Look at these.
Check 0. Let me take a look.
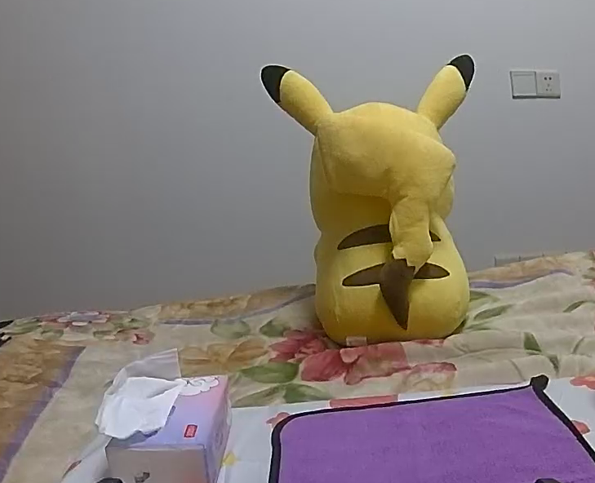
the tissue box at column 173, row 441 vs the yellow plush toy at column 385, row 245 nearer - the tissue box
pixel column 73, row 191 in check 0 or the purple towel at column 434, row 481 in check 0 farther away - pixel column 73, row 191 in check 0
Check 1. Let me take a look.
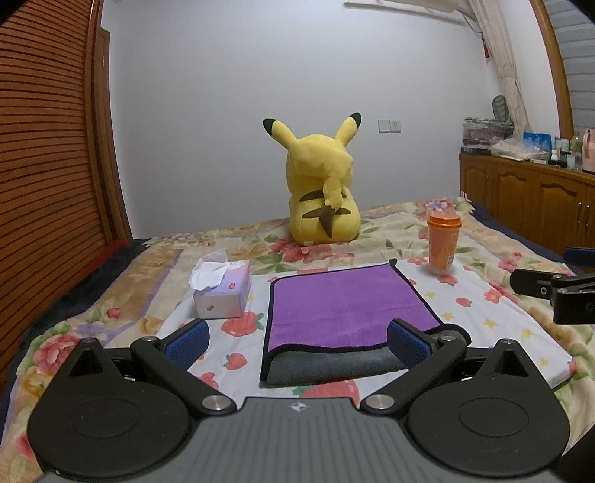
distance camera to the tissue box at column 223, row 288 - 0.50 meters
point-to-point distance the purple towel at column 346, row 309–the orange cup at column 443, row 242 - 0.27 meters
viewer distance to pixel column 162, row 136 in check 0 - 1.86 meters
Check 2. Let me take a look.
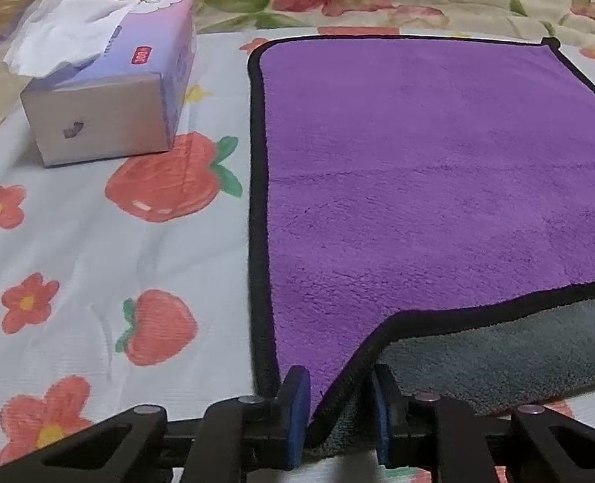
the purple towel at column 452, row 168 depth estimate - 0.26 meters
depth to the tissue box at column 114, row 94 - 0.25 meters
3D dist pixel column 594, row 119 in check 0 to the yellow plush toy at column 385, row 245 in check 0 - 1.38 meters
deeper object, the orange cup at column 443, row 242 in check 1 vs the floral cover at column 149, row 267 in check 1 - the floral cover
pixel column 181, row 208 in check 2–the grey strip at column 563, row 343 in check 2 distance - 0.19 meters
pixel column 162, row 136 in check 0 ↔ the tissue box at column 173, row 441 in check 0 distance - 1.49 meters
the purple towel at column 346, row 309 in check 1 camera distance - 0.50 meters
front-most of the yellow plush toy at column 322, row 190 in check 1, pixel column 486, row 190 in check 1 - the yellow plush toy at column 322, row 190 in check 1
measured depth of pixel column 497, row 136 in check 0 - 1.87 meters
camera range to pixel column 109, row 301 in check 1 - 0.57 meters
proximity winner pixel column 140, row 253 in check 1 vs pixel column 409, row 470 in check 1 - pixel column 409, row 470 in check 1
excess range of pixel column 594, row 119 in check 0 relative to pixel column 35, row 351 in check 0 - 0.94 meters
